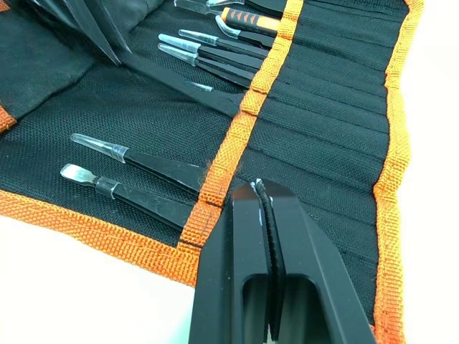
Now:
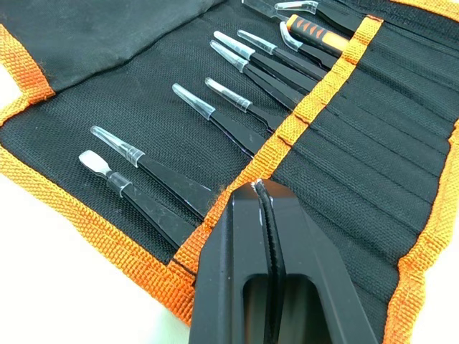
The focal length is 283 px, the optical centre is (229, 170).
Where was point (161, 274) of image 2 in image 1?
[172, 256]
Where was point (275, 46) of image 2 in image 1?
[217, 38]
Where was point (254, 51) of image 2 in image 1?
[200, 45]
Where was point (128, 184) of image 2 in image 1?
[116, 185]
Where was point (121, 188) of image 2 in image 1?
[111, 190]
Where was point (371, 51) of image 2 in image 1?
[301, 26]
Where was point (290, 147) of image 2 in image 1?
[256, 116]
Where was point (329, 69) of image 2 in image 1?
[270, 47]
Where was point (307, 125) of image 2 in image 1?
[265, 95]
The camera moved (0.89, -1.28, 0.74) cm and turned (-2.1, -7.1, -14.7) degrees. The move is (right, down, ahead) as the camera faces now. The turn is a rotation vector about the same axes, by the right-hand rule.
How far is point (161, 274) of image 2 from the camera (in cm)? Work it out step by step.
Same point in image 1: (172, 256)
Lens distortion: small
Corrected for the turn = (172, 256) rotated by (2.1, 7.1, 14.7) degrees = (190, 231)
Parallax in y = 231 - 274 = -43 px
Pixels from centre = 231 - 170 = 61 px
Depth = (focal length * move down - pixels from centre * move ahead) / parallax = (283 * (-1.28) - 61 * 0.74) / (-43) = (-362.24 - 45.14) / (-43) = -407.38 / (-43) = 9.5 cm
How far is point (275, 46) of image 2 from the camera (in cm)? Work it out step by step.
Same point in image 1: (217, 38)
Lens distortion: small
Corrected for the turn = (217, 38) rotated by (2.1, 7.1, 14.7) degrees = (288, 30)
Parallax in y = 30 - 46 = -16 px
Pixels from centre = 30 - 170 = -140 px
Depth = (focal length * move down - pixels from centre * move ahead) / parallax = (283 * (-1.28) - (-140) * 0.74) / (-16) = (-362.24 - (-103.6)) / (-16) = -258.64 / (-16) = 16.2 cm
